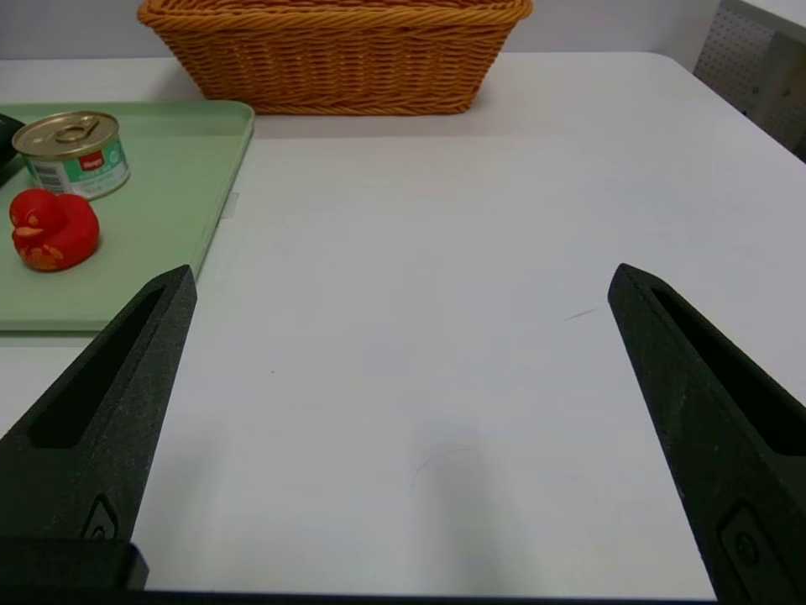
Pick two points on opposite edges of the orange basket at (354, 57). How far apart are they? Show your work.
True span ≈ 24.1 cm
Edges: (177, 57), (494, 57)
Span in pixels = 494 - 177 = 317 px
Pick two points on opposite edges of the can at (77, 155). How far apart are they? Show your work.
True span ≈ 5.8 cm
Edges: (27, 167), (121, 145)
Span in pixels = sqrt((121 - 27)^2 + (167 - 145)^2) = 97 px
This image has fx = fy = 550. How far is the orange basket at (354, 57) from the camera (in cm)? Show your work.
Distance = focal length * true span / span in pixels = 550 * 24.1 / 317 = 41.8 cm
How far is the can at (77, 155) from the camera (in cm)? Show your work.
Distance = focal length * true span / span in pixels = 550 * 5.8 / 97 = 32.9 cm
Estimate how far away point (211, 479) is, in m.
0.206
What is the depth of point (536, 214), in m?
0.338
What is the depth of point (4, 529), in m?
0.060
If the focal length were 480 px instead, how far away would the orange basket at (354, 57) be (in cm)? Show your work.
Distance = focal length * true span / span in pixels = 480 * 24.1 / 317 = 36.5 cm
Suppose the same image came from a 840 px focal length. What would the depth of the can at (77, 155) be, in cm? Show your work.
Distance = focal length * true span / span in pixels = 840 * 5.8 / 97 = 50.2 cm
